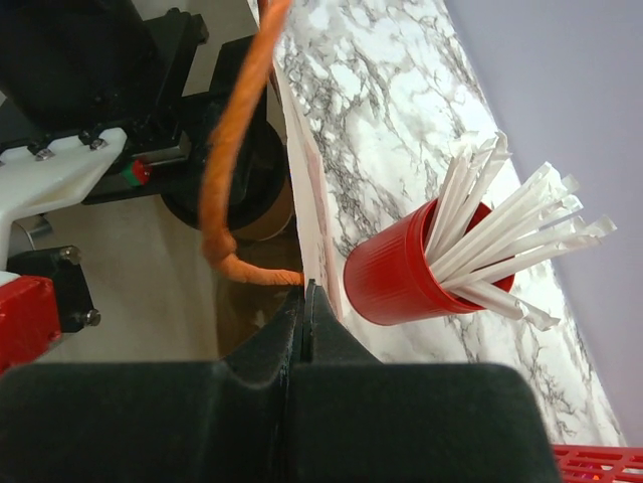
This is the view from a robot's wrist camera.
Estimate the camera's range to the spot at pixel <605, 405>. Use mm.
around 561 mm

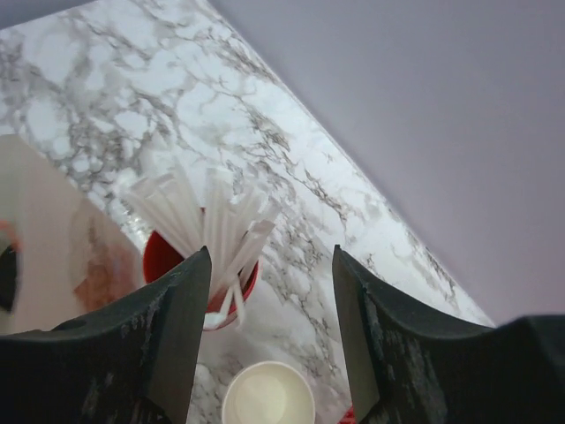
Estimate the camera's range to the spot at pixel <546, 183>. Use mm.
around 344 mm

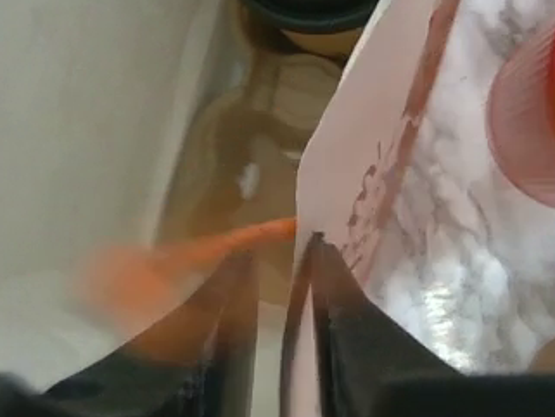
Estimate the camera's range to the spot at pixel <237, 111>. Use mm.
around 350 mm

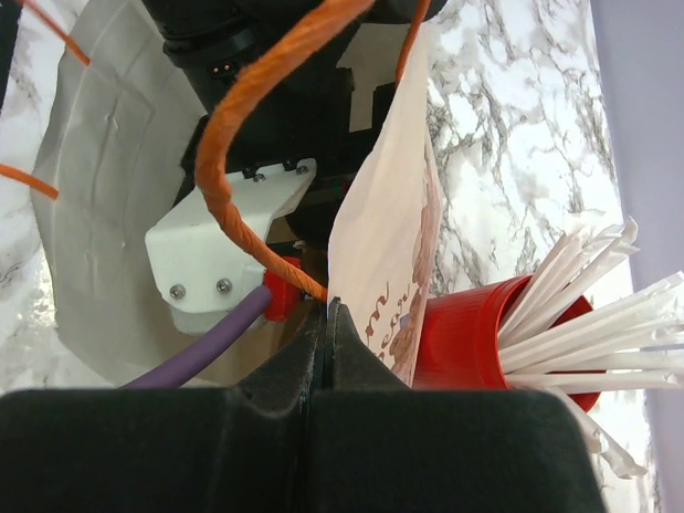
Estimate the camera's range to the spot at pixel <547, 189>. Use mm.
around 548 mm

